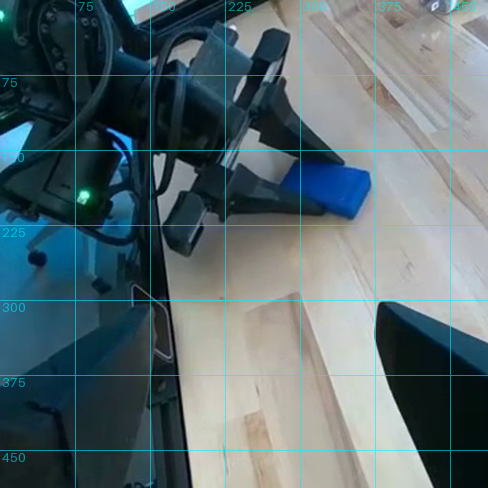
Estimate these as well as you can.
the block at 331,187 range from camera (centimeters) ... 32
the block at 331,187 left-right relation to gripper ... right
